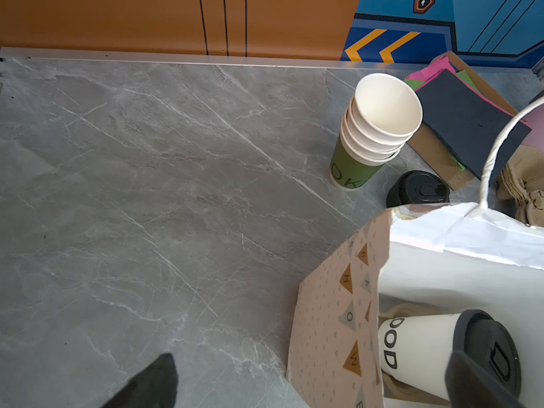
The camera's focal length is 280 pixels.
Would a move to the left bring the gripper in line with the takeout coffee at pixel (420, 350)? No.
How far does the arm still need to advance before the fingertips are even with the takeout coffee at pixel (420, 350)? 12.9 centimeters.
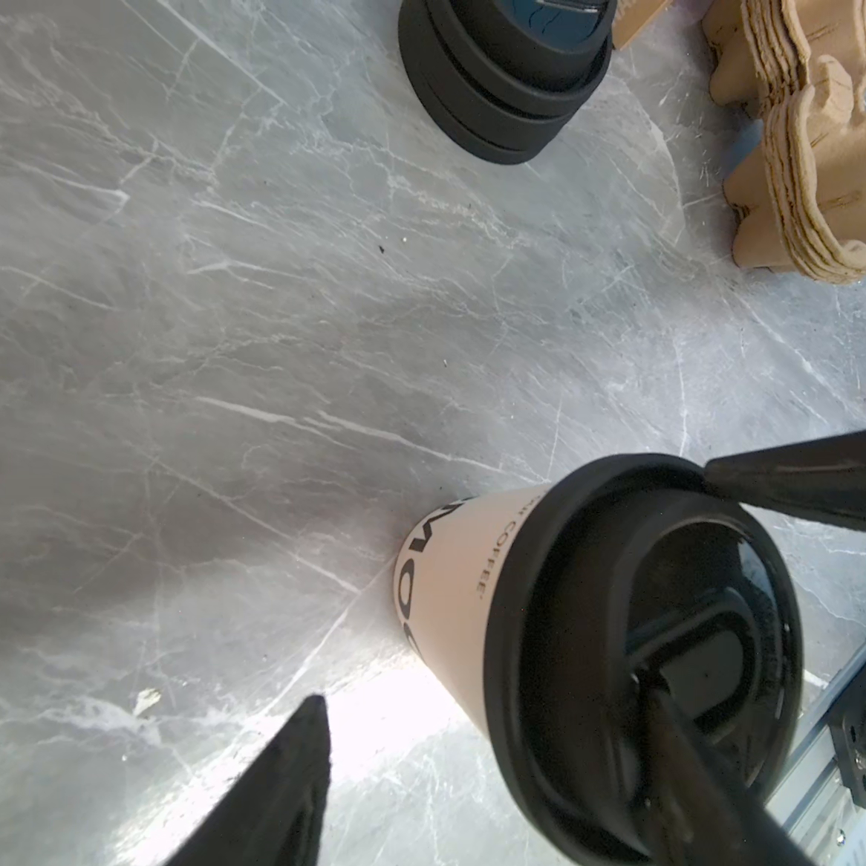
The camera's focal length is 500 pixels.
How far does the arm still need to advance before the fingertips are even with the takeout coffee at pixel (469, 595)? 3.5 centimeters.
